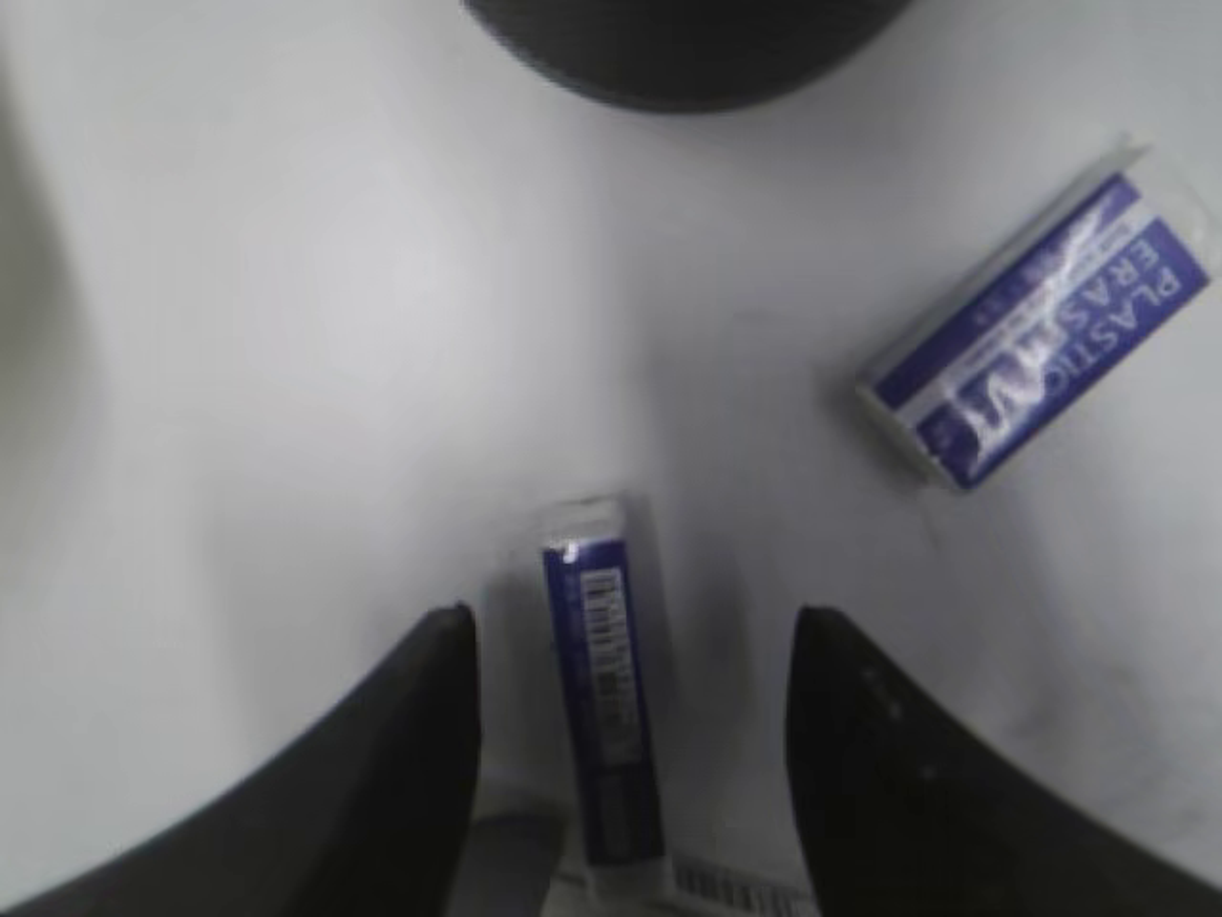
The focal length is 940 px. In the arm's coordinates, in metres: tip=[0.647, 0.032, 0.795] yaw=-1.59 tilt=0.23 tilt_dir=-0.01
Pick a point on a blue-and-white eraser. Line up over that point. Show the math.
Blue-and-white eraser: pixel (602, 707)
Spot straight below the gripper: (632, 684)
Gap right in the image ~ -0.004 m
Gap up in the image ~ -0.003 m
Image right, in the arm's axes = (cos(yaw), sin(yaw)) = (cos(-1.59), sin(-1.59)) = (-0.019, -1.000)
Image up, in the arm's axes = (-sin(yaw), cos(yaw)) = (1.000, -0.019)
Move = gap right * image right + gap up * image up = -0.004 * (-0.019, -1.000) + (-0.003) * (1.000, -0.019) = (-0.003, 0.004) m
New position = tip + move = (0.647, 0.032) + (-0.003, 0.004) = (0.644, 0.036) m
Length of the move = sqrt((-0.003)**2 + 0.004**2) = 0.005 m
Lined up before moving (within 0.02 m)? 0.005 < 0.02, so yes
